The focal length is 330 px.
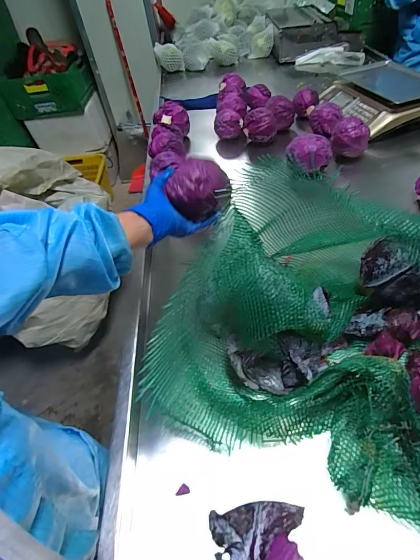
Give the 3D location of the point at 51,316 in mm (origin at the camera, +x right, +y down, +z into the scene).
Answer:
(-567, 119, 1293)

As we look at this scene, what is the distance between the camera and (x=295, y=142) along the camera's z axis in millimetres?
842

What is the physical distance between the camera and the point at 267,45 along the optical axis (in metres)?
1.631

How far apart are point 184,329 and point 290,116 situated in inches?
33.63

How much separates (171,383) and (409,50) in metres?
2.332

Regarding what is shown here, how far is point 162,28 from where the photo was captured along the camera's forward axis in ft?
6.520

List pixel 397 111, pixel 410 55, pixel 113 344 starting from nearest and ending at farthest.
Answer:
pixel 397 111
pixel 113 344
pixel 410 55

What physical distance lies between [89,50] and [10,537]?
242.4 centimetres

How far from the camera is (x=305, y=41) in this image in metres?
1.619

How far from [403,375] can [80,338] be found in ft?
4.068

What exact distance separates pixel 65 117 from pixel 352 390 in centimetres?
220.5

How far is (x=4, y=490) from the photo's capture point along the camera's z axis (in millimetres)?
244

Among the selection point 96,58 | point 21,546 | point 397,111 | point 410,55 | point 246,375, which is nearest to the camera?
point 21,546

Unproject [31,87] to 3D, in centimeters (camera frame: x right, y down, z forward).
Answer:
(-97.8, -108.3, 186.0)

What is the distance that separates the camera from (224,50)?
161.7 centimetres

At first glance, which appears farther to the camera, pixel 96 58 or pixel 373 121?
pixel 96 58

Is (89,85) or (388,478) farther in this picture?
(89,85)

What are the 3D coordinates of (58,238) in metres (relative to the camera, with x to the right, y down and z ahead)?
(-0.178, -0.053, 0.415)

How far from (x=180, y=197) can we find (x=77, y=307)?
2.986ft

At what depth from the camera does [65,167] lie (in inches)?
58.82

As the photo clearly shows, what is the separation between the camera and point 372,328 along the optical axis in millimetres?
501

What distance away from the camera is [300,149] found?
83.8cm

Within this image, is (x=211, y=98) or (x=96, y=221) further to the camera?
(x=211, y=98)
